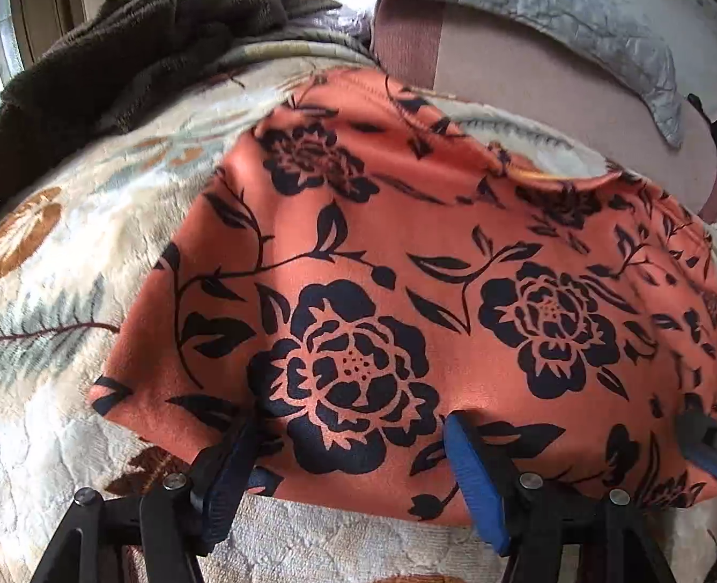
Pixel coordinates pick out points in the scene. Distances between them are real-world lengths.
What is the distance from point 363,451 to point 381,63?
0.540 meters

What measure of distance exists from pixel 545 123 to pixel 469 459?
0.535 meters

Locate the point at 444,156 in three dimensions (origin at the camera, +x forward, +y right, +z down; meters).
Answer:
(0.207, 0.059, -0.094)

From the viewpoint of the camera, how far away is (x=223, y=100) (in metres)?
0.297

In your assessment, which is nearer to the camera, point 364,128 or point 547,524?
point 547,524

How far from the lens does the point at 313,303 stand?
0.427 feet

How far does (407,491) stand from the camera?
9.5 cm

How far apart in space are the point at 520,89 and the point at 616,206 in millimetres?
312

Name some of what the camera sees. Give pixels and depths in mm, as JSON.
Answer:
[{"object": "orange floral garment", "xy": [405, 263], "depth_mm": 147}]

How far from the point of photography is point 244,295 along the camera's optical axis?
12.8 cm

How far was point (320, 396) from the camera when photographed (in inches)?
4.31

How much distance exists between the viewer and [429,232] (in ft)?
0.530

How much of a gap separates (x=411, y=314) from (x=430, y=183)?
0.334ft

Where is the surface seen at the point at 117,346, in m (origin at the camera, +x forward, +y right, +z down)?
(0.094, -0.087, 0.017)

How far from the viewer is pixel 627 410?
0.325 ft

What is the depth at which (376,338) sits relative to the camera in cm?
12.4

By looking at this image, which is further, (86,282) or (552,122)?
(552,122)

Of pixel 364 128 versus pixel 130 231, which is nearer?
pixel 130 231
